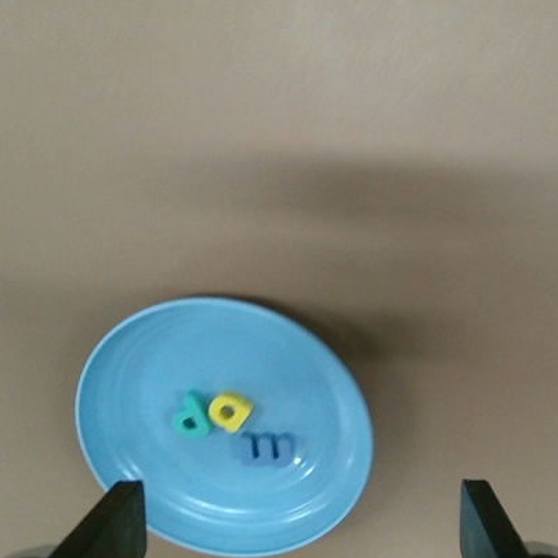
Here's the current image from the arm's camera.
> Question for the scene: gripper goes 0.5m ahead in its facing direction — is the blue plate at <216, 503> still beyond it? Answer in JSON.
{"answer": false}
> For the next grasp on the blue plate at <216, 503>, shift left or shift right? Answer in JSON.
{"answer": "left"}
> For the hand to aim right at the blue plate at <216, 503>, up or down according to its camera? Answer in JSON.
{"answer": "down"}
